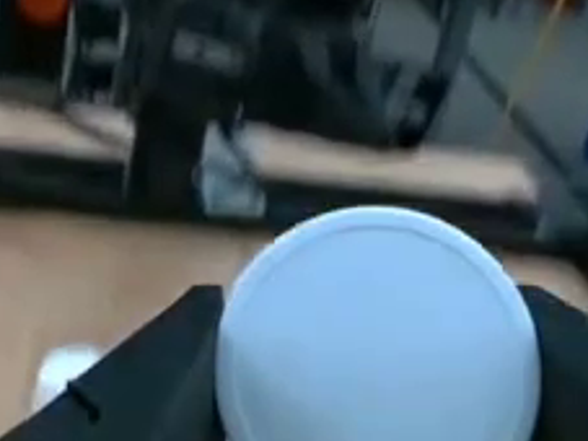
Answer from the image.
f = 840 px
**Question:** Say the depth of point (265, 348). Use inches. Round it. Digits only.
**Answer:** 3

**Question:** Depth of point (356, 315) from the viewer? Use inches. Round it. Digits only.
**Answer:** 3

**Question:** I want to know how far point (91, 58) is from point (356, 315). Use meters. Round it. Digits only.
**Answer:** 2.35

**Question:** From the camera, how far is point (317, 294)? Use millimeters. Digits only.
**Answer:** 88

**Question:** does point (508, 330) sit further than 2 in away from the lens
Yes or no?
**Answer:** yes

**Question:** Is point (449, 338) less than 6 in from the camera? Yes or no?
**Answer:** yes

